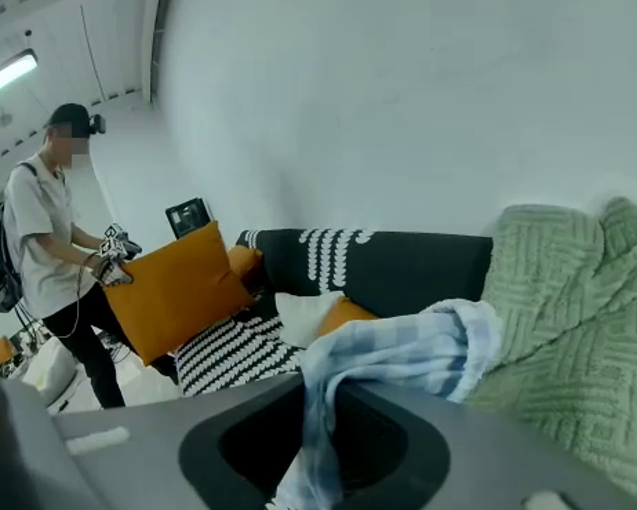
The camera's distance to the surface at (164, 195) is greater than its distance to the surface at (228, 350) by 1.66m.
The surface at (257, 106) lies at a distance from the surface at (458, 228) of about 0.80m.
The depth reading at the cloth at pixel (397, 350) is 0.09m.
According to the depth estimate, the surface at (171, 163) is 2.28m from the camera.
